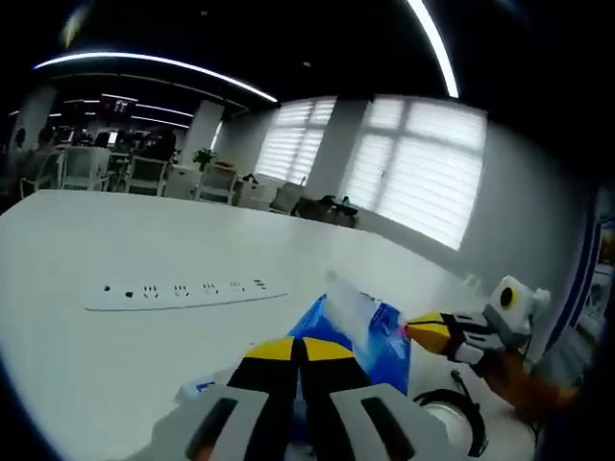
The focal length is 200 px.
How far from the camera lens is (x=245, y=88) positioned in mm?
3065

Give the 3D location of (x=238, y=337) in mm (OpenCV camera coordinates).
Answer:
(-70, 102, 197)

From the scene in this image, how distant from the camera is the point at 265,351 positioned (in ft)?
0.284

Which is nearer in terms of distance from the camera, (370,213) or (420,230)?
(420,230)

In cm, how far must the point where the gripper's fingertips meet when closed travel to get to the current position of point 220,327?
12.5

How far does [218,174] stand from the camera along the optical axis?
2.476 meters

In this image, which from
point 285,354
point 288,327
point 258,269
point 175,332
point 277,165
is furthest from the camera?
point 277,165

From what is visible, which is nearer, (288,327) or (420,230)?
(288,327)

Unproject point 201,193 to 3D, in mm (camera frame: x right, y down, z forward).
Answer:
(-1364, -670, 2430)

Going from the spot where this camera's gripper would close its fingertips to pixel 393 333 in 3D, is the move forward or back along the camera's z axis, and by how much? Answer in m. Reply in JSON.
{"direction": "forward", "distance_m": 0.033}

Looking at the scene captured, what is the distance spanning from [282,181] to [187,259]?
349.8cm

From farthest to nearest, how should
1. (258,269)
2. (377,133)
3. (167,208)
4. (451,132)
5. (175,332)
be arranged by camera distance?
1. (377,133)
2. (451,132)
3. (167,208)
4. (258,269)
5. (175,332)

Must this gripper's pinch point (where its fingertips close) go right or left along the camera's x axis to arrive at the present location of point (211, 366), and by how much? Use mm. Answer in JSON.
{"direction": "left", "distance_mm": 81}

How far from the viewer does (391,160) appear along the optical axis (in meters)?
2.106

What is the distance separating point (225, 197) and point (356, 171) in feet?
5.898

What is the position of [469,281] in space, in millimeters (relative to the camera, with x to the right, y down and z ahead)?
(1188, 274, 1070)

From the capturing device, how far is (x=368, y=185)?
2.338 m

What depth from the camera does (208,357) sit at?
0.155 meters

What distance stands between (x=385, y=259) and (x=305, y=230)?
371mm

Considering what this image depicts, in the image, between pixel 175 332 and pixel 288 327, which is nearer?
pixel 175 332

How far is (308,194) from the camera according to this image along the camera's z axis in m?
3.041

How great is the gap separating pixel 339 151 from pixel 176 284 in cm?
286.1

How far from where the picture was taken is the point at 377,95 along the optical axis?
217.7cm

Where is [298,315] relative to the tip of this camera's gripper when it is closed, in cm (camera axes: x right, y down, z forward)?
(-0.4, 5.2, 15.3)

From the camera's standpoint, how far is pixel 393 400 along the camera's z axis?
45 millimetres

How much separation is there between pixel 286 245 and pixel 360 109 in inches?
109.53

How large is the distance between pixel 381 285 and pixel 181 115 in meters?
6.164
